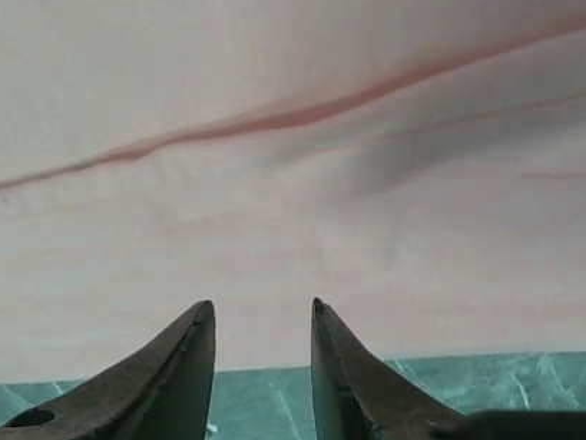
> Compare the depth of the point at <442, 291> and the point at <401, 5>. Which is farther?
the point at <442, 291>
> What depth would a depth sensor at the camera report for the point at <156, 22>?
15.5 centimetres
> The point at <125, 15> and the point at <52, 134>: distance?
5.4 centimetres
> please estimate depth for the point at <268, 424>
27.4 centimetres
